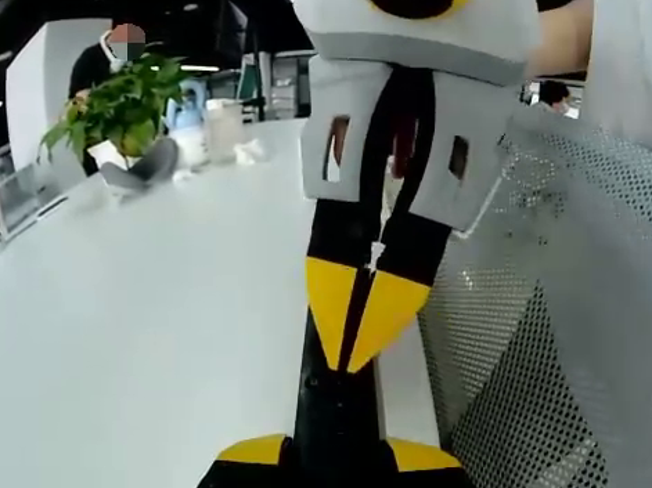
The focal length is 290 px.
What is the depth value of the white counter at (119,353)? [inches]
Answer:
roughly 6 inches
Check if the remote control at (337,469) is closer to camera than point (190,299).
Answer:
yes
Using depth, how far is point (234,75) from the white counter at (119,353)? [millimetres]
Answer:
roughly 6602 millimetres
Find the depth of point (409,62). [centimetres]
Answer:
roughly 9 centimetres
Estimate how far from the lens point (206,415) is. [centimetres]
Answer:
roughly 12 centimetres
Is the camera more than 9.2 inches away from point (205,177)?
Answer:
yes
